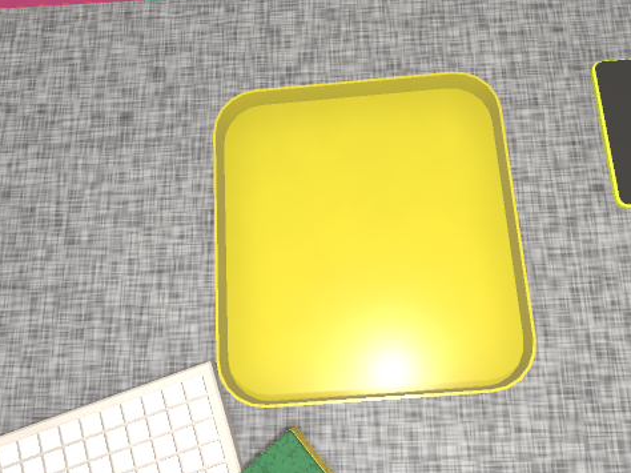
point (x=523, y=287) distance from lens ... 42.5 centimeters.
range to the tray seen at (x=368, y=243) ... 47.2 centimeters.
point (x=328, y=137) z distance from camera ... 49.9 centimeters.
Distance (the tray seen at (x=368, y=243), point (x=523, y=287)) ... 14.4 centimeters.
